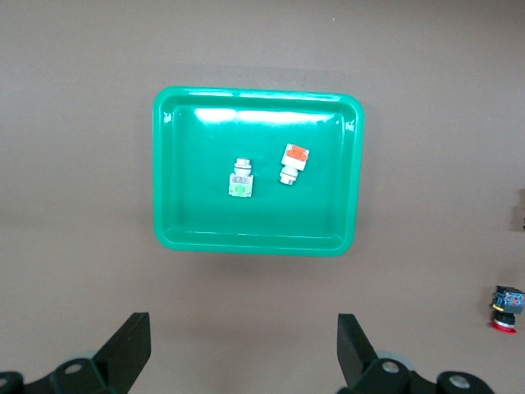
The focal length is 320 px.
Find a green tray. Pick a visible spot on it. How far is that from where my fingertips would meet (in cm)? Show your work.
Where the fingertips would meet: at (245, 320), depth ≈ 16.4 cm
Green tray: at (207, 127), depth ≈ 52.7 cm
Forward = object depth - fingertip depth = 52.7 - 16.4 = 36.3 cm
Right of the fingertips ≈ -8.6 cm
Down from the fingertips ≈ -18.3 cm
Distance = sqrt(forward^2 + right^2 + down^2) = sqrt(36.3^2 + (-8.6)^2 + (-18.3)^2) = 41.6 cm
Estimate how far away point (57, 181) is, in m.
0.541
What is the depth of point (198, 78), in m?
0.514
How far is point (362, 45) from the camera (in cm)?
50.6
